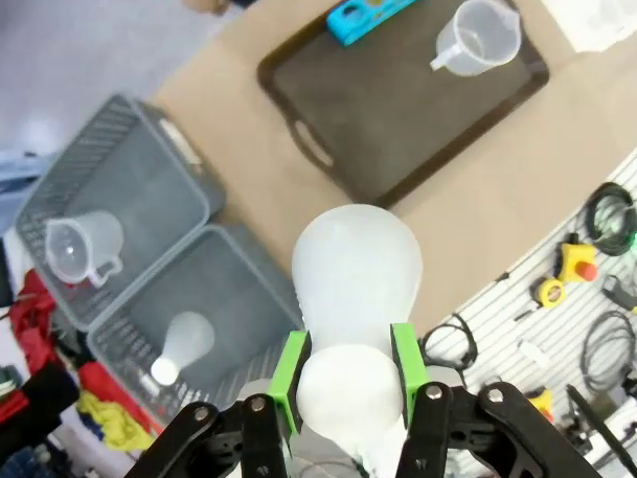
For the spot at 69,458 and the spot at 472,73, which is farther from the camera? spot at 69,458
What distance is the spot at 581,136 from the camera at? (Unit: cm) Leave out the unit. 53.5
I need to know which of the spot at 61,348 and the spot at 81,191 is farther from the camera. spot at 61,348
how far away is the spot at 81,191 from the spot at 434,200
(Unit: cm) Leave out the unit. 60.4
Give me the depth of the spot at 337,279. (Unit: cm) Leave out the unit. 18.0
how far between the spot at 472,73 and the spot at 581,136
(Unit: cm) Leave out the unit. 23.9
Tell me the distance between the spot at 337,279 and the spot at 69,458. (Unit: cm) Leave out the unit. 283.3
